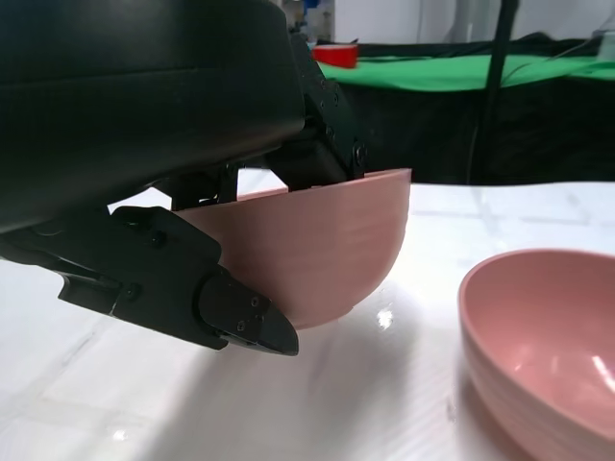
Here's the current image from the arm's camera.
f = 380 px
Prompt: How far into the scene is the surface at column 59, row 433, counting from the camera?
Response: 176 millimeters

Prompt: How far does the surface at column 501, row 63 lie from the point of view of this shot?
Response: 649 millimeters

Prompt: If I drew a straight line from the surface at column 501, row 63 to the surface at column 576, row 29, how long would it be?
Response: 1255 millimeters

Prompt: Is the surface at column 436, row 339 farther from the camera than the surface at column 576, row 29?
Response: no

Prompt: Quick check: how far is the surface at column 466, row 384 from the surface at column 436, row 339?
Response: 34 millimeters

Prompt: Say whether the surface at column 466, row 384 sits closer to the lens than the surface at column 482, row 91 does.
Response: yes

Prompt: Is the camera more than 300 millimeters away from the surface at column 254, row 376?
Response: no

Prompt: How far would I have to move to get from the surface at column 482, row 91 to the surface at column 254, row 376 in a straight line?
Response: 681 millimeters

